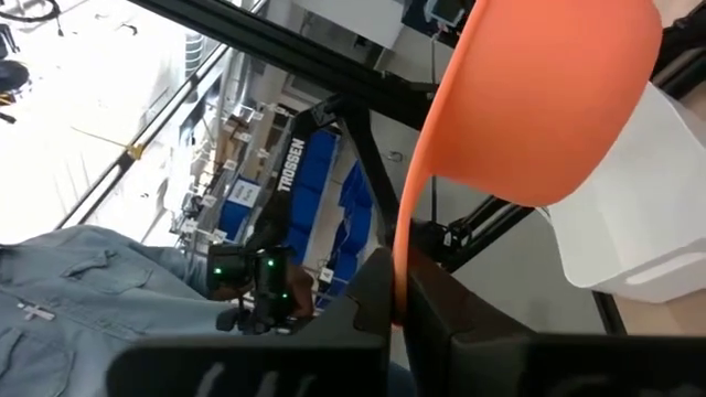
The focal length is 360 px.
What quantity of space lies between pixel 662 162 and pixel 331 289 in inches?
119.25

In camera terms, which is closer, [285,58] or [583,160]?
[583,160]

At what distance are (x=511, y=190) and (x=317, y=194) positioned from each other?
333.7cm

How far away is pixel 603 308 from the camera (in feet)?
1.231

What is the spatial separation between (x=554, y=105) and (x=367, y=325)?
0.081 meters

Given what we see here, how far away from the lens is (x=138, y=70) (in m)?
3.465

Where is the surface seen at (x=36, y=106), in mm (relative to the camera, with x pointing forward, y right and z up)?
(2568, -2308, 684)

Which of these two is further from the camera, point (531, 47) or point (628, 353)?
point (531, 47)

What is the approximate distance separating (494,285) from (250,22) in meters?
1.851

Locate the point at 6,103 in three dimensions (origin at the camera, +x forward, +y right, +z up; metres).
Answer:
(2.138, -2.103, 0.588)

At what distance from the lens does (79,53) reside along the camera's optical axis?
2.755 metres

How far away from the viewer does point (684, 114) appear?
33.0 cm

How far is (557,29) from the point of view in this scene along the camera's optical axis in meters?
0.090

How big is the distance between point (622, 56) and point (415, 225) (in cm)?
55.7

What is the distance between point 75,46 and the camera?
2.689 m

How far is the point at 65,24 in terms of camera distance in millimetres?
2551

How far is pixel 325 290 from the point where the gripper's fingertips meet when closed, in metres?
3.269

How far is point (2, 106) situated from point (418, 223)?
2.953 metres

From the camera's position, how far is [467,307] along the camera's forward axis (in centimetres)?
6.7

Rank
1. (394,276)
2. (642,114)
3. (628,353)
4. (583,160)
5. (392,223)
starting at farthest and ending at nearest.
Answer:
(392,223)
(642,114)
(583,160)
(394,276)
(628,353)

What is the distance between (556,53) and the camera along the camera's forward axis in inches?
3.63

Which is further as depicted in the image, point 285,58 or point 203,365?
point 285,58

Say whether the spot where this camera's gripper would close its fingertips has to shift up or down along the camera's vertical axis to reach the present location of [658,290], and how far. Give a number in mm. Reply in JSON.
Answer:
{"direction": "down", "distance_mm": 60}

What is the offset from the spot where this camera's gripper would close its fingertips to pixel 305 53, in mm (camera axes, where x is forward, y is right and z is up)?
(292, -67, 184)

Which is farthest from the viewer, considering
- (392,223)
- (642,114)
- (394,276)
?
(392,223)

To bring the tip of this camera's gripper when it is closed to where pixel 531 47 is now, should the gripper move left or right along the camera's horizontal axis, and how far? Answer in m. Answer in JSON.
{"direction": "right", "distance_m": 0.036}

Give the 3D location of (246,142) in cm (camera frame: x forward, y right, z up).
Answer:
(343.4, -104.3, 55.7)
